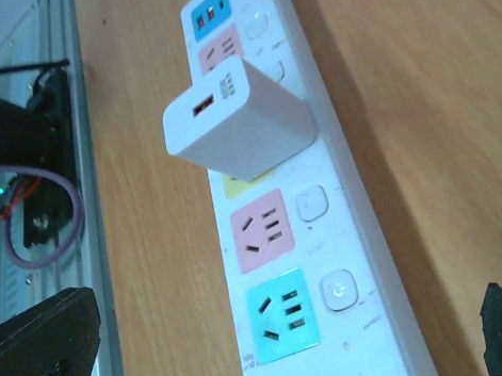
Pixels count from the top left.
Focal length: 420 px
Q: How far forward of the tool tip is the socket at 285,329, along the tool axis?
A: 2.4 in.
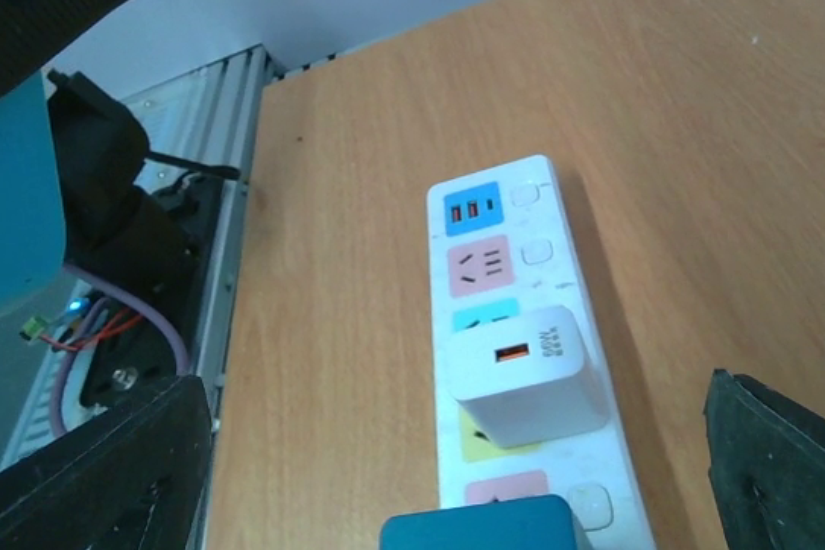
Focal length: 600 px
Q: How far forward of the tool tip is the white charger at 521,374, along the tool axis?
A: 3.6 in.
